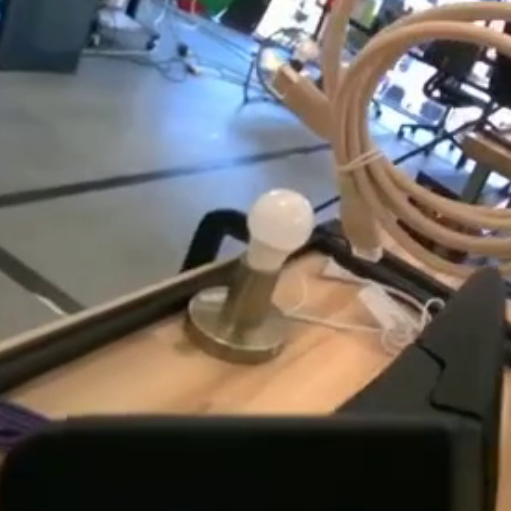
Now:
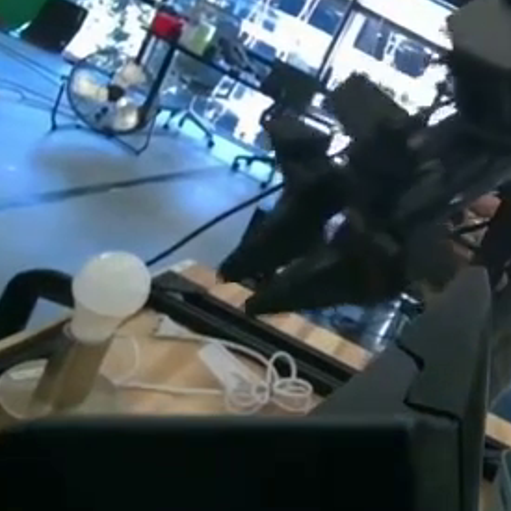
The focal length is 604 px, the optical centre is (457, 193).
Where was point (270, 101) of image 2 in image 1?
[433, 70]
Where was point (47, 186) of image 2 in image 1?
[242, 151]
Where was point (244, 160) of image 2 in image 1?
[409, 128]
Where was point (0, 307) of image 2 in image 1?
[195, 242]
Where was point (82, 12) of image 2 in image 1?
out of view
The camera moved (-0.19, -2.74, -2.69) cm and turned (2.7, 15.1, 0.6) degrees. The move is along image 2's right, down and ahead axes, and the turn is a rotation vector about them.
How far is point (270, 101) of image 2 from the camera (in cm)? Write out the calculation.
Match in image 1: (433, 70)
Lens distortion: small
Without the rotation = (433, 70) rotated by (-2.7, -15.1, -0.6) degrees = (268, 96)
Disparity in y = 96 - 101 = -5 px, too small to triangulate
Depth by eye ≈ 450.5 cm
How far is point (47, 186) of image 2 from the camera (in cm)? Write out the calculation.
Match in image 1: (242, 151)
Lens distortion: too large to triangulate
Depth by eye ≈ 310.4 cm
